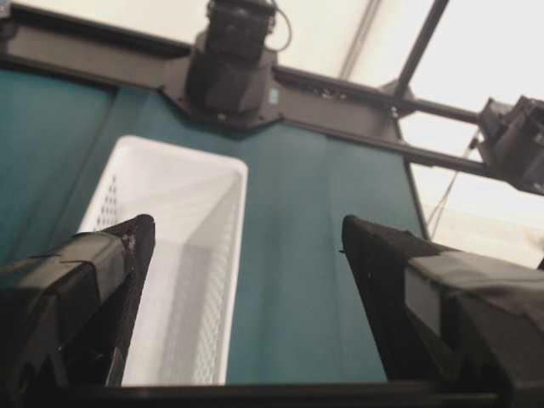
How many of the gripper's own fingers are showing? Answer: There are two gripper fingers showing.
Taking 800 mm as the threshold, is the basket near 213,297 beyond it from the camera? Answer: No
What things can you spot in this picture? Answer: White basket, teal surface, black gripper fingers, dark metal bars, black equipment
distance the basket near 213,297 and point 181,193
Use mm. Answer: About 132 mm
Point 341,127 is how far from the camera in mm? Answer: About 884 mm
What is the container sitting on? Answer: The white basket is on a teal surface.
